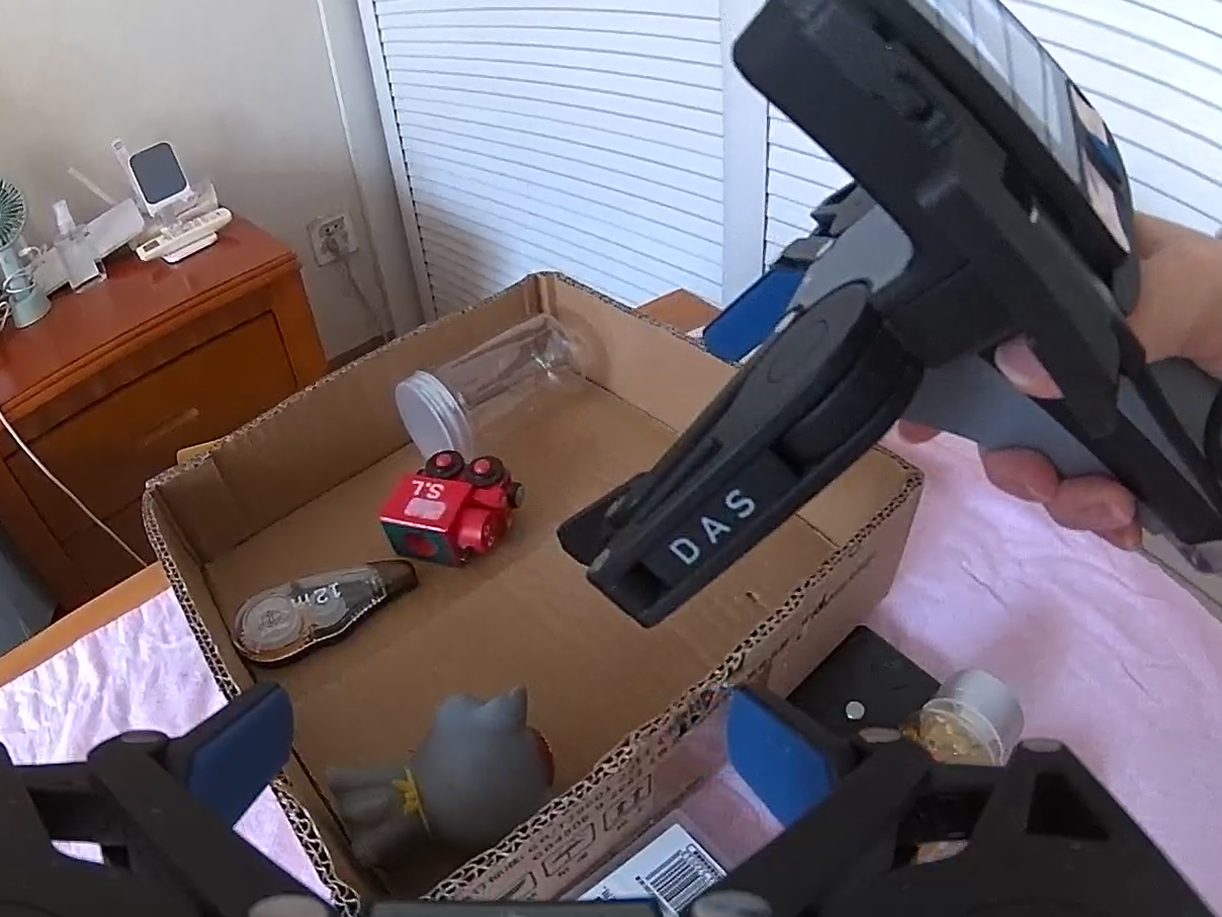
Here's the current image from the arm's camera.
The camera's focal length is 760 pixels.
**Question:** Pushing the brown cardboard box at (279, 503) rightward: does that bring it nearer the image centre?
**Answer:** Yes.

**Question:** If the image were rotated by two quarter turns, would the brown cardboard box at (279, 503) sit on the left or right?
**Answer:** Right.

